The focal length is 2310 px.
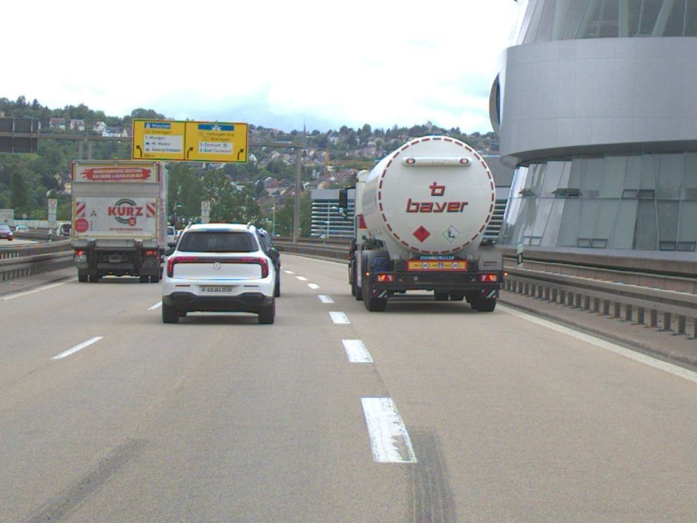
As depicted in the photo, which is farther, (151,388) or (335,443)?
(151,388)

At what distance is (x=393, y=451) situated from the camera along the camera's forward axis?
16338mm

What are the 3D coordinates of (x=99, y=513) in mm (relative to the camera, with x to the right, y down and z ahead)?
(-1360, 1367, 12552)

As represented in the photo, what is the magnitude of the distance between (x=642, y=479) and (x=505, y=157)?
28777mm

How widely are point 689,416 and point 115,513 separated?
8.13m

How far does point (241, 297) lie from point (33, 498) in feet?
77.5

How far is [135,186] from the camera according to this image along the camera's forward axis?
65.8 metres

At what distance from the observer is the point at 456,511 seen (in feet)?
42.3

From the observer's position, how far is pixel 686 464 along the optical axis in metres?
15.6

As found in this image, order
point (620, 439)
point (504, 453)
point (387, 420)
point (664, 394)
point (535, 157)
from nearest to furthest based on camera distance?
point (504, 453) < point (620, 439) < point (387, 420) < point (664, 394) < point (535, 157)

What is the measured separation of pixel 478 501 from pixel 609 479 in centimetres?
152

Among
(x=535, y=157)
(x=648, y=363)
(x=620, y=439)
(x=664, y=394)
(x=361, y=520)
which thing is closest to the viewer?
(x=361, y=520)

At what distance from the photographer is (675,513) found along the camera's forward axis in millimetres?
12949

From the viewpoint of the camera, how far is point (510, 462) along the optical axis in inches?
615

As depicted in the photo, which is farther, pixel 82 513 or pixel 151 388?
pixel 151 388

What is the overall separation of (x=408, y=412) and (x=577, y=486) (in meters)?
5.56

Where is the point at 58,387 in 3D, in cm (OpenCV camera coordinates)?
(-284, 122, 2250)

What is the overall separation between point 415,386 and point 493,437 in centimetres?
570

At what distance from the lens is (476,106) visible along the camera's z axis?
142 ft

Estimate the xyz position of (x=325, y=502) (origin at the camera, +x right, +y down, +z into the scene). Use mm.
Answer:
(-134, 1373, 13224)

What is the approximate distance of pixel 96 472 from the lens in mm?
14687

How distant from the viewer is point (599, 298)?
45178 mm

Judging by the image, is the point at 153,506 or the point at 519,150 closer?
the point at 153,506
